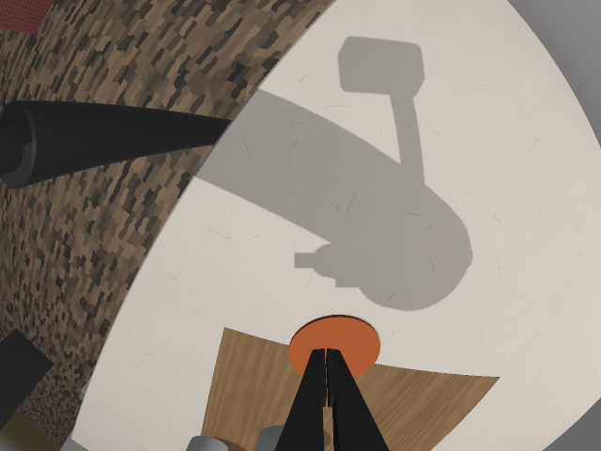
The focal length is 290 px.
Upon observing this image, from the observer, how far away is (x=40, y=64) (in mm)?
942

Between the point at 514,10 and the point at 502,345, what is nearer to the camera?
the point at 514,10

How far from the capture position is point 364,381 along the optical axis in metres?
0.276

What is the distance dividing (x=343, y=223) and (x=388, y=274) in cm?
6.1

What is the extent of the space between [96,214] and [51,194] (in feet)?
1.154

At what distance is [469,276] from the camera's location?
9.36 inches

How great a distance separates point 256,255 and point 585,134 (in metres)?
0.355

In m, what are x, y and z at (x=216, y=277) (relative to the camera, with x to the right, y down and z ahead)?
(-0.071, 0.044, 0.238)

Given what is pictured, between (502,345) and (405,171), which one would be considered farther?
(502,345)

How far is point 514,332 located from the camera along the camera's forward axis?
0.859 feet

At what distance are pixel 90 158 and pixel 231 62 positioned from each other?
91.0 cm

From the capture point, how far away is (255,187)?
0.705 feet

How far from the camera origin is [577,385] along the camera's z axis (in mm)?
319

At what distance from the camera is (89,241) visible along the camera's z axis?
1.241 metres

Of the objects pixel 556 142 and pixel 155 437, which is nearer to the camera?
pixel 556 142

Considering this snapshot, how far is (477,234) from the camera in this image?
225 mm

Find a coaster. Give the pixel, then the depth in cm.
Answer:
(338, 335), 25.1 cm

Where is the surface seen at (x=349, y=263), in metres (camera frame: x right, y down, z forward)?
(0.040, 0.031, 0.233)
